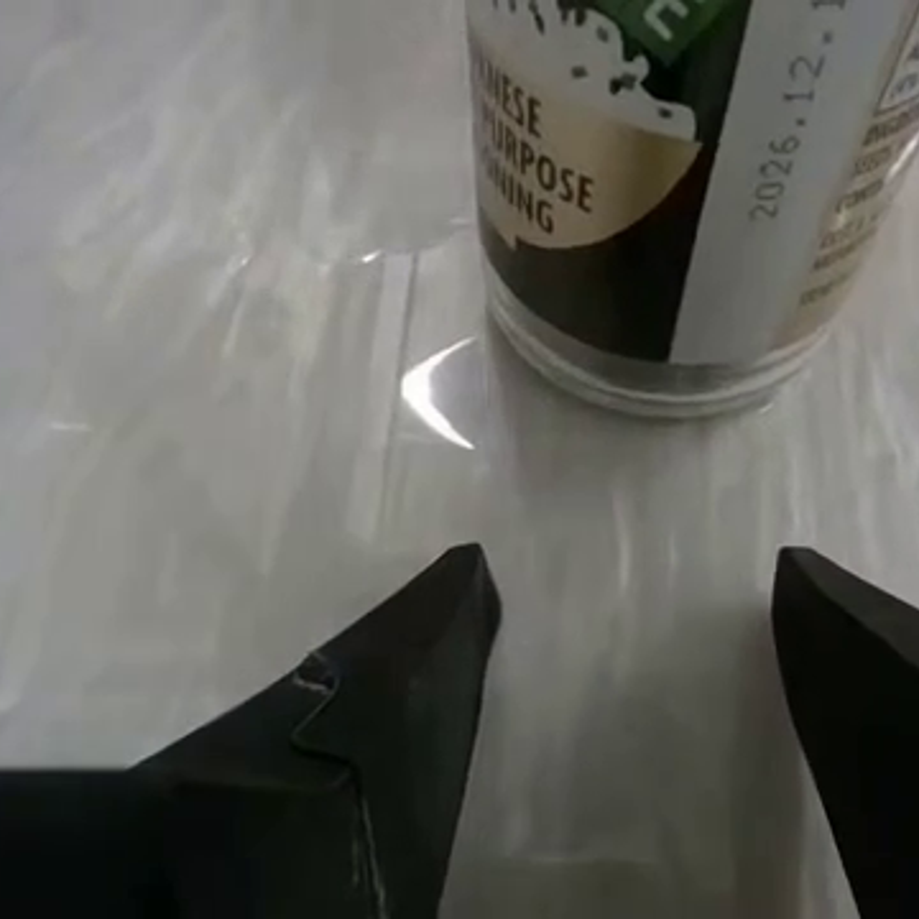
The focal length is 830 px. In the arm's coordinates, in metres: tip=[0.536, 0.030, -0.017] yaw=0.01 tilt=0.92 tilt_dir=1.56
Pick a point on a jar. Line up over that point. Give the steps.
Jar: pixel (713, 190)
Where the gripper would land: (644, 616)
Gap right in the image: about 0.003 m
Gap up in the image: about 0.028 m
Image right, in the arm's axes = (cos(yaw), sin(yaw)) = (cos(0.01), sin(0.01)) = (1.000, 0.010)
Image up, in the arm's axes = (-sin(yaw), cos(yaw)) = (-0.010, 1.000)
Move = gap right * image right + gap up * image up = 0.003 * (1.000, 0.010) + 0.028 * (-0.010, 1.000) = (0.003, 0.028) m
Target = tip + move = (0.536, 0.030) + (0.003, 0.028) = (0.539, 0.058) m
Length of the move = sqrt(0.003^2 + 0.028^2) = 0.028 m
Lined up before moving (within 0.02 m)? 0.028 >= 0.02, so no
